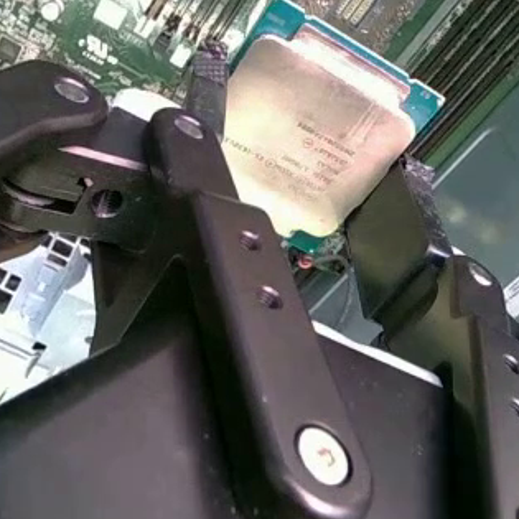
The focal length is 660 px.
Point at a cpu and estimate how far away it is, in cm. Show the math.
Location: (330, 122)
Opposite edges: (228, 78), (381, 178)
Size in pixels = √((381 - 228)² + (178 - 78)²) = 183 px
Real size ≈ 4.2 cm
Depth = focal length · real size / size in pixels = 660 · 4.2 / 183 = 15.1 cm
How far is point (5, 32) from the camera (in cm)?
32.1
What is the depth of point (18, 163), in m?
0.093
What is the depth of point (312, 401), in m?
0.067
